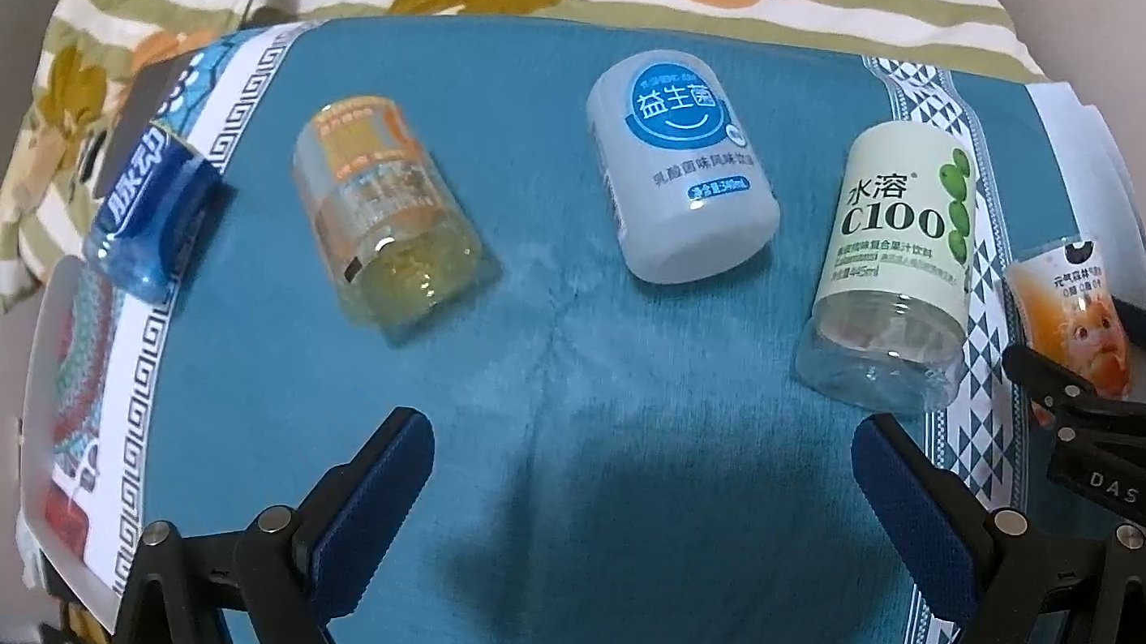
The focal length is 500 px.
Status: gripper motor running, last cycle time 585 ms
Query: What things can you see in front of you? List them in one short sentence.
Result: I can see five labelled drink bottles or cups, a teal cloth with patterned borders, a striped floral fabric, part of a white basket or tray, and black gripper fingers.
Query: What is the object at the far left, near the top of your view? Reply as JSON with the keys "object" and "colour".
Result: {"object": "plastic bottle or cup with a label", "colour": "blue"}
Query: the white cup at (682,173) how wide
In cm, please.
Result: I'd say 5 cm.
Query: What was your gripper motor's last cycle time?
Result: 585 ms
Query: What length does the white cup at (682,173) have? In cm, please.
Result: 9 cm.
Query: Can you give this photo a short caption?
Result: Cut-down drink bottles on a cloth
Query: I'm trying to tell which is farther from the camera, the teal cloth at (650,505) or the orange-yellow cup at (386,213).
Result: The teal cloth is deeper.
